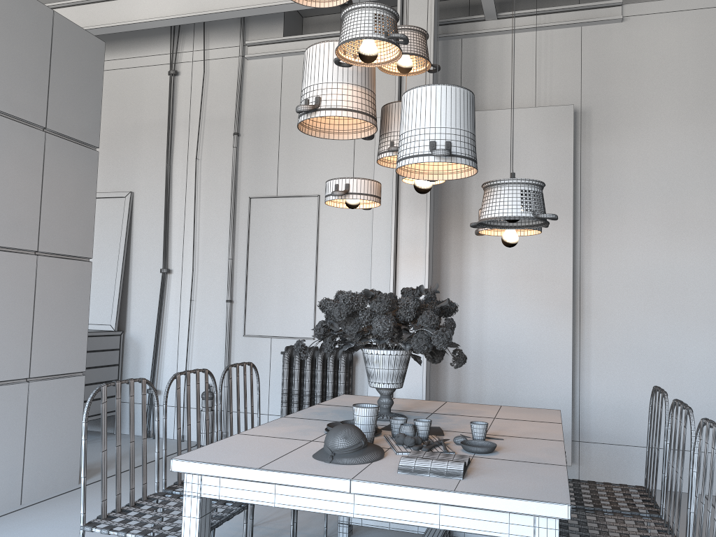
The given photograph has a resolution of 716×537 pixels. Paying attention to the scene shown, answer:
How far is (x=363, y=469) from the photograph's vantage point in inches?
77.1

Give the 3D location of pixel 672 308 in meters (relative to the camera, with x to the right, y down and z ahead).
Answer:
(2.44, 0.31, 4.81)

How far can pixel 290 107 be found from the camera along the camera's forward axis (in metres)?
5.91

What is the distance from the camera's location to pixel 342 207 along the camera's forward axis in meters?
3.70

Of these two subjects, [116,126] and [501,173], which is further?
[116,126]

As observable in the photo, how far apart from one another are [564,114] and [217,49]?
135 inches

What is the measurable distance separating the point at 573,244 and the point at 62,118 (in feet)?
13.0

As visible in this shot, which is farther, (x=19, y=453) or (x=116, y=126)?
(x=116, y=126)

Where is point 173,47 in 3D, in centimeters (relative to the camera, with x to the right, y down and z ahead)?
(-187, -223, 627)

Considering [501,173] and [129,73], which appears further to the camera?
[129,73]

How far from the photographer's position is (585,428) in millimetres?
4929

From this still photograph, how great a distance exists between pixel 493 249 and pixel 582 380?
1.26 metres

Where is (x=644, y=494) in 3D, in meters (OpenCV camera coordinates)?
(1.35, 1.07, 2.92)

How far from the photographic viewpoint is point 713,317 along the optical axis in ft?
15.5

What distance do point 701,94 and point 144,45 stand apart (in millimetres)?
5265

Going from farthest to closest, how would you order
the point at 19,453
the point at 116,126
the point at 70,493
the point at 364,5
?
the point at 116,126, the point at 70,493, the point at 19,453, the point at 364,5

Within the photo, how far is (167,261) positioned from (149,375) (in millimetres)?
1143

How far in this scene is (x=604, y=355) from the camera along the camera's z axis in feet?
16.2

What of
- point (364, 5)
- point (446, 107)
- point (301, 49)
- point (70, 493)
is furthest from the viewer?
point (301, 49)

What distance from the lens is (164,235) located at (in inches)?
243

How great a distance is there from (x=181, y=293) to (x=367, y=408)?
4209mm

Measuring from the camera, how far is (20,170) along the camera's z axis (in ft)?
12.8

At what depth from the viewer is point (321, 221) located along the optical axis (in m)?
5.73
